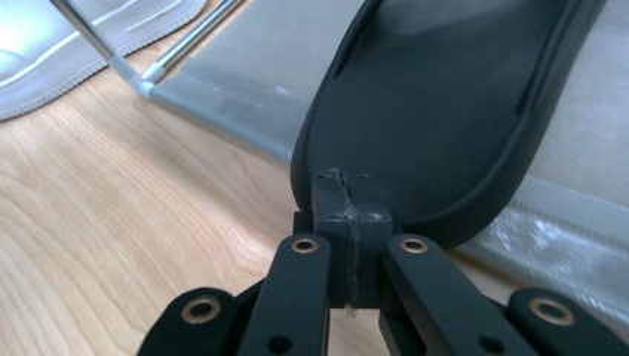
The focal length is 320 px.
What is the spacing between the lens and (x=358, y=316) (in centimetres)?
12.2

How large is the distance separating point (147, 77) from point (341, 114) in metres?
0.188

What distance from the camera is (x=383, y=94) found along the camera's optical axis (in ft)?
0.436

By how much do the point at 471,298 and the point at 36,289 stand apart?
0.222 m

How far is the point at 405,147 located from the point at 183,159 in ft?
0.481

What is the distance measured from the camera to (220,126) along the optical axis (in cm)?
20.1

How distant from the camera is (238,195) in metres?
0.176

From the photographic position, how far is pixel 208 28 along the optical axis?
0.270m

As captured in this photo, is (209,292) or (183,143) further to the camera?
(183,143)

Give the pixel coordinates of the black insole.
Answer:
[447,97]

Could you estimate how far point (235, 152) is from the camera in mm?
193

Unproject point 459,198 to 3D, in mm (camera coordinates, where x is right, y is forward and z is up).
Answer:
(41, 91, -6)

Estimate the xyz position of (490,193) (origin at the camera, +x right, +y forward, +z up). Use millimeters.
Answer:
(49, 90, -4)

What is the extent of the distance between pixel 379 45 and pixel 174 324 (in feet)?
0.493

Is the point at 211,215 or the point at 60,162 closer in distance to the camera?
the point at 211,215

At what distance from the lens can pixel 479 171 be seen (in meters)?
0.094

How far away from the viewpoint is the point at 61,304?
6.63 inches

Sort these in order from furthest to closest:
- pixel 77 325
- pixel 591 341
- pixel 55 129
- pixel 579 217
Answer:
pixel 55 129 → pixel 77 325 → pixel 579 217 → pixel 591 341
